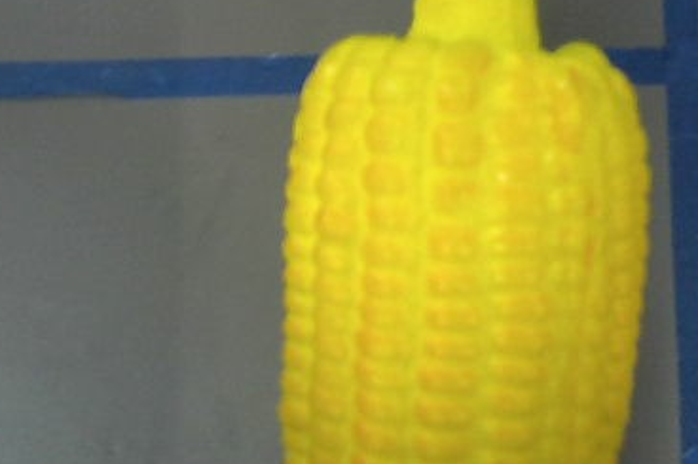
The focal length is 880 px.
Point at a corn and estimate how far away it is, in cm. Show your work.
Location: (465, 250)
Edges: (285, 304), (640, 312)
Size in pixels = √((640 − 285)² + (312 − 304)²) = 355 px
True size ≈ 4.9 cm
Distance = focal length × true size / size in pixels = 880 × 4.9 / 355 = 12.1 cm
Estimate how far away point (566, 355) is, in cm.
11.4
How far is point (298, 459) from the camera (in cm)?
12.6
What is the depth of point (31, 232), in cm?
21.4
